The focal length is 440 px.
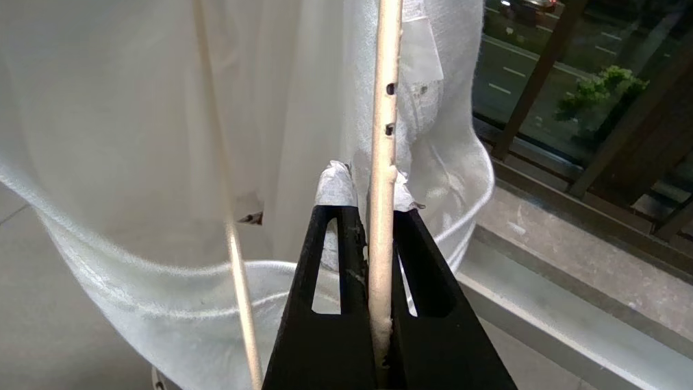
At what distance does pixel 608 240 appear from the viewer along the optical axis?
2.341 ft

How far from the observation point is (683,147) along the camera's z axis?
1.964 feet

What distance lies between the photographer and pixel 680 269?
67.3cm

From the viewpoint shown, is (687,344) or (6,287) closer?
(687,344)

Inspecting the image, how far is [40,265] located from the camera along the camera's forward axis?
90.9 centimetres

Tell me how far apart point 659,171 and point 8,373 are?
1133 mm

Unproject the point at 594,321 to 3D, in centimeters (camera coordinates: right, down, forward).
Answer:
(41.1, 21.1, 75.6)

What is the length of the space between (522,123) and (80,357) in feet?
2.901

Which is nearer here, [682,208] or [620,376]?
[682,208]

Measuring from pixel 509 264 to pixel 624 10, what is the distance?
42.2 cm

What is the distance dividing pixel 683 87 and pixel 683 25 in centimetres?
7.0

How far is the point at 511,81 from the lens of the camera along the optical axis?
2.233 ft

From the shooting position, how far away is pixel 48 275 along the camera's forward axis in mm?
899

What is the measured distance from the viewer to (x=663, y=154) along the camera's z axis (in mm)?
619

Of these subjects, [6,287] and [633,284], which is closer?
[633,284]

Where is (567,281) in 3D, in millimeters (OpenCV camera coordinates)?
(338, 132, 698)

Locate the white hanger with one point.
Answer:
[386,85]

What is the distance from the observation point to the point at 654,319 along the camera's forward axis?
25.48 inches

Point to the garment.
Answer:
(122, 85)
